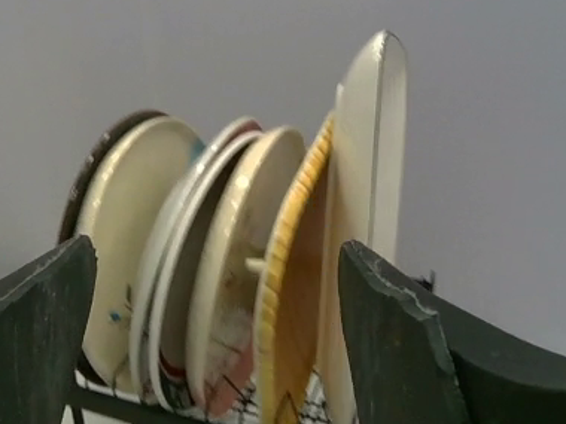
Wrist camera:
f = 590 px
### Compute the depth of the surface at (492,393) in camera coordinates.
0.063 metres.

### How much is the distance from the surface at (94,151) to the surface at (315,49)?
0.332 metres.

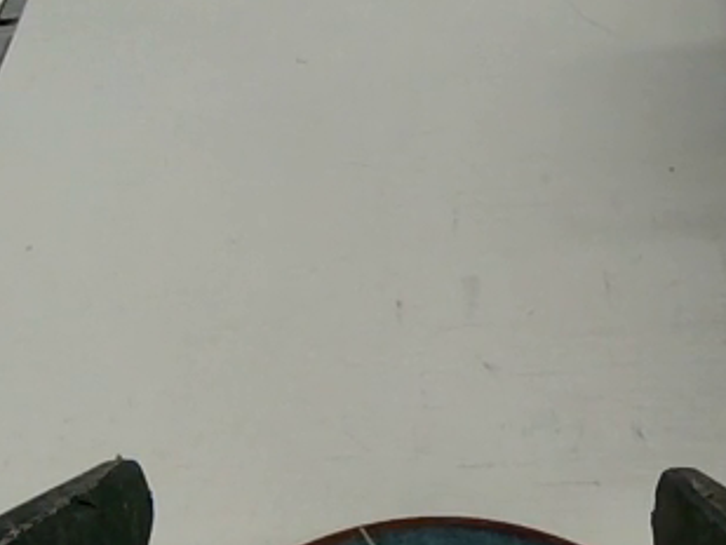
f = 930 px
### Compute the depth of the surface at (661,461) in camera coordinates.
0.330 metres.

### How much is the distance from the surface at (717,292) to the surface at (139,214)?
0.266 metres.

